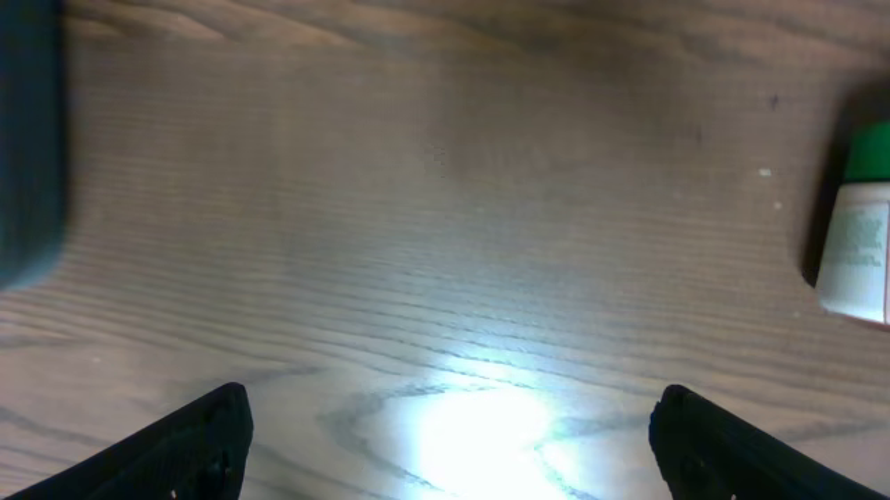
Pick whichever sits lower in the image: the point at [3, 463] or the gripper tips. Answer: the point at [3, 463]
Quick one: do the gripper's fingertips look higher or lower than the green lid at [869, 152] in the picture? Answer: lower
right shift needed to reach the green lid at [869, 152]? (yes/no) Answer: yes
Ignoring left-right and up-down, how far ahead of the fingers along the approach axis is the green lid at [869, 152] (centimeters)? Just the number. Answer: 12.4
